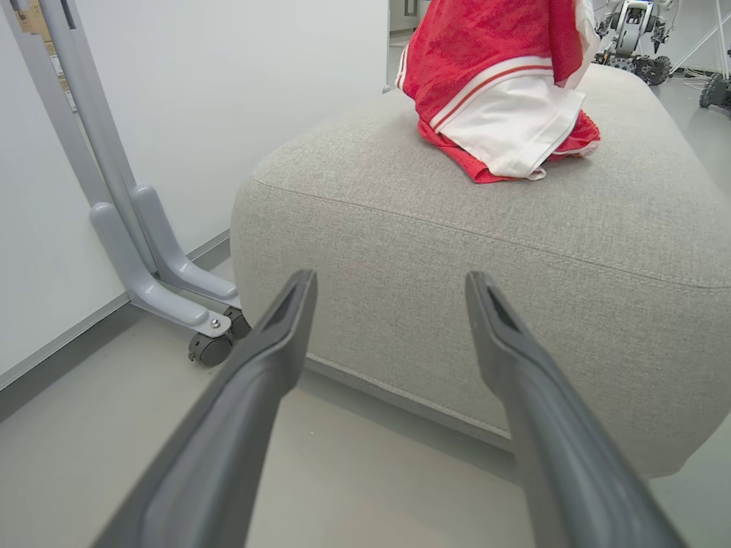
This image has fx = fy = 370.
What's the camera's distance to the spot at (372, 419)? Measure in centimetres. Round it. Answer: 54 cm
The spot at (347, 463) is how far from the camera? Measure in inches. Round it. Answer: 19 in
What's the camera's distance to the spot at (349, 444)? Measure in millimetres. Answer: 513 mm
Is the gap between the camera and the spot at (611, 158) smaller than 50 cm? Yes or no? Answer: yes
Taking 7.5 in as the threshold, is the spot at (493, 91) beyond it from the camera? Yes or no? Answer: yes
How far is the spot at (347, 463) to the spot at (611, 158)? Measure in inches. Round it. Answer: 19 in
